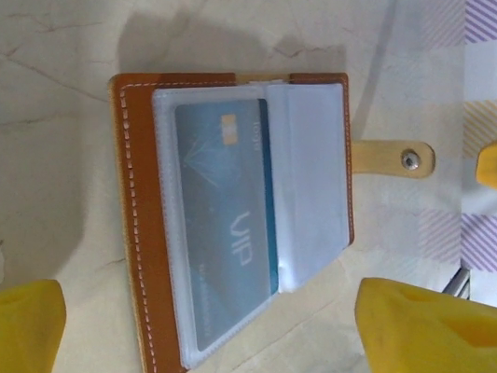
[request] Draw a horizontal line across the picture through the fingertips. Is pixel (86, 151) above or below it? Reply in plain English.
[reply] In the picture, pixel (86, 151) is above the fingertips.
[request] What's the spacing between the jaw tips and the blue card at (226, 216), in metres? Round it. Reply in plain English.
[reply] The gap between the jaw tips and the blue card at (226, 216) is about 0.04 metres.
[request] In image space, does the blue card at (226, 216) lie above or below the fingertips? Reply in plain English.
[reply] The blue card at (226, 216) appears above the fingertips in the frame.
